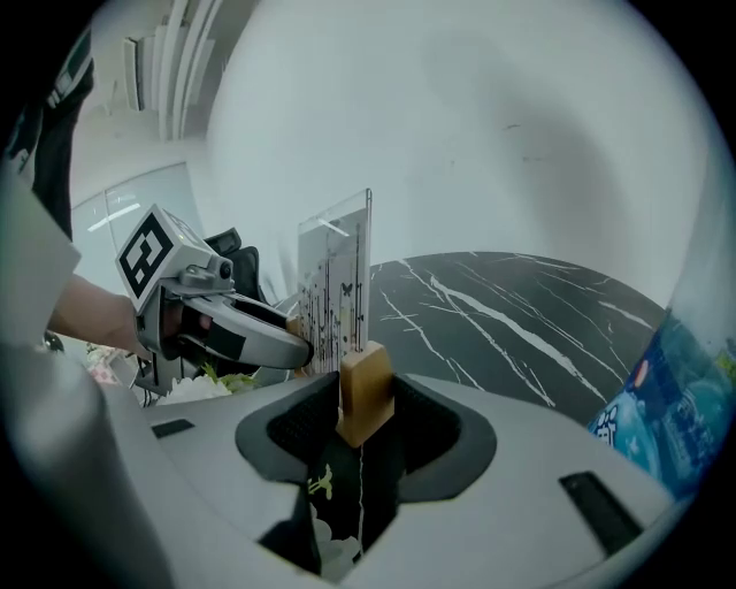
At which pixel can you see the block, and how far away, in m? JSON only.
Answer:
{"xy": [365, 394], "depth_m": 0.098}

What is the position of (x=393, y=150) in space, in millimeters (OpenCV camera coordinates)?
(72, -393, 402)

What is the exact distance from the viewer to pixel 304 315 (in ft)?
0.460

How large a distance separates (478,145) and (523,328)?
0.400 metres

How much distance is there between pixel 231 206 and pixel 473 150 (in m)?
2.017

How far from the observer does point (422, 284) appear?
31.7cm

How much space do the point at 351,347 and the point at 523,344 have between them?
0.541 ft

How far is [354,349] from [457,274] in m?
0.285

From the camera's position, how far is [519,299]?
0.627 feet

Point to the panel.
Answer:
(336,276)

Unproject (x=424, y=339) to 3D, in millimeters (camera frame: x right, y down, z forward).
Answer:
(64, 54, 185)

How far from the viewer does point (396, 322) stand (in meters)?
0.231

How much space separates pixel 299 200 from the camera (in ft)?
2.410

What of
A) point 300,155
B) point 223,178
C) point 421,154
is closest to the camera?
point 421,154

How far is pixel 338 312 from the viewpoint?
97 mm

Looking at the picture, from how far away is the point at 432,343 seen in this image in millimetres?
177

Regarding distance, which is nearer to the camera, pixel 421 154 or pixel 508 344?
pixel 508 344

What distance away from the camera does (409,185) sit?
427 mm

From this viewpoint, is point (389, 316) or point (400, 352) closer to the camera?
point (400, 352)
